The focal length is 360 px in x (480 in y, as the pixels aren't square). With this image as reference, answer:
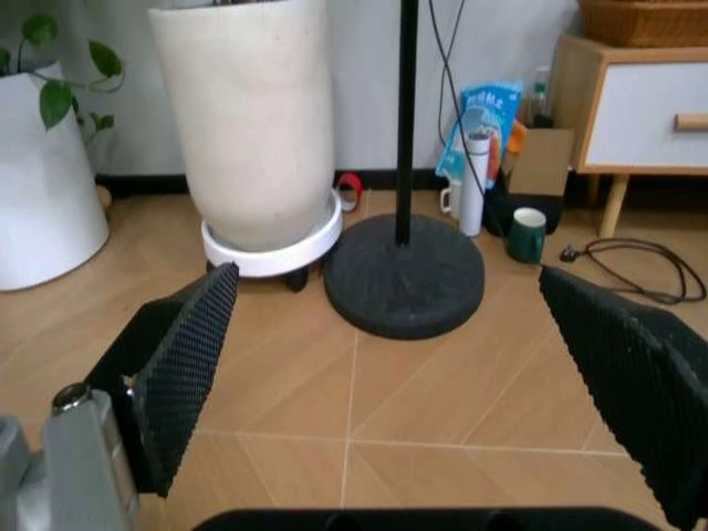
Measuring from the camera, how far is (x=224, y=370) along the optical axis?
79.1 cm

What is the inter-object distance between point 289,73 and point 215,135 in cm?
19.0

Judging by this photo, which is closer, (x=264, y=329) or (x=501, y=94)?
(x=264, y=329)

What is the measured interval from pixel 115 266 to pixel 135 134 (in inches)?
18.90

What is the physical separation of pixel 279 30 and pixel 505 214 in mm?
732

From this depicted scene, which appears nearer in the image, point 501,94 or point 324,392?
point 324,392

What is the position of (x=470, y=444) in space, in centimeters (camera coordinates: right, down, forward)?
(21.5, 23.8, 63.5)

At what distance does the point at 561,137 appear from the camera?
945 millimetres

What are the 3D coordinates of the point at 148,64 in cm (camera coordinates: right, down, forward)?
(-72.8, -54.5, 127.3)

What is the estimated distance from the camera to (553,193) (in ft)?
3.310

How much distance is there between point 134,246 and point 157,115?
1.344 ft

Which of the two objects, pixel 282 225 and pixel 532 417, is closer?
pixel 532 417

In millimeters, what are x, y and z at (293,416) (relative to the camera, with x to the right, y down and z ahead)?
(-111, 219, 694)

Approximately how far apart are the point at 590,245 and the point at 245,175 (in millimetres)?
968

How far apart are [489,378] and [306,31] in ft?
2.181

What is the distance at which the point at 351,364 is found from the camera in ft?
2.553

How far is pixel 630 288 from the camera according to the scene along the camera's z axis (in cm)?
89.7

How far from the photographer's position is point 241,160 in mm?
789

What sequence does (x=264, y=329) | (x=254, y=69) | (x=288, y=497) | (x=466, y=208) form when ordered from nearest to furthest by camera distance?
1. (x=288, y=497)
2. (x=254, y=69)
3. (x=264, y=329)
4. (x=466, y=208)

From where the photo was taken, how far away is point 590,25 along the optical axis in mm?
1007

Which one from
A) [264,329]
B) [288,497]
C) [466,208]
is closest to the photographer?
[288,497]

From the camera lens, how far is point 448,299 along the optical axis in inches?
33.02

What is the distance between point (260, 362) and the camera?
79.6 centimetres
